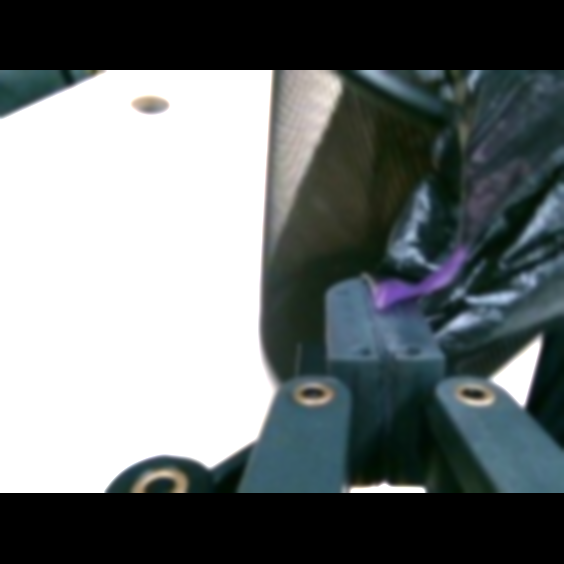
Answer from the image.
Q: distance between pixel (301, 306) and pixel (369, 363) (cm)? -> 19.3
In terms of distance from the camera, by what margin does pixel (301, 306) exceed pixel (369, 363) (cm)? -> 19.3
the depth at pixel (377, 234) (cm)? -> 19.4
